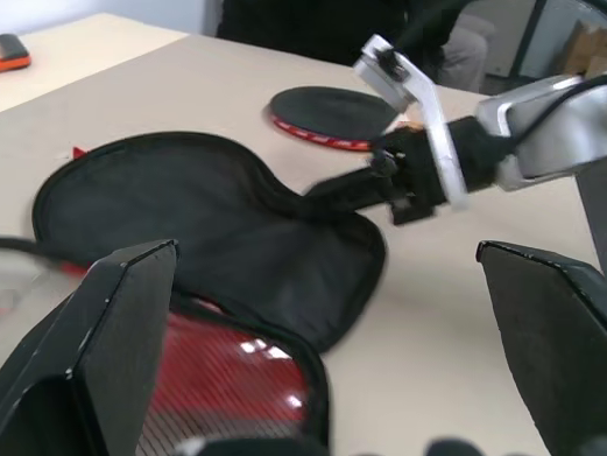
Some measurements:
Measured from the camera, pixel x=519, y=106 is 289 mm away.
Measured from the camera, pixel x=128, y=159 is 430 mm away.
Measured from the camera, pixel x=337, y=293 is 332 mm away.
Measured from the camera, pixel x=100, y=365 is 63 mm away.
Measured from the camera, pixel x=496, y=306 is 100 mm away.
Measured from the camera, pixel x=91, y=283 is 72 mm away.
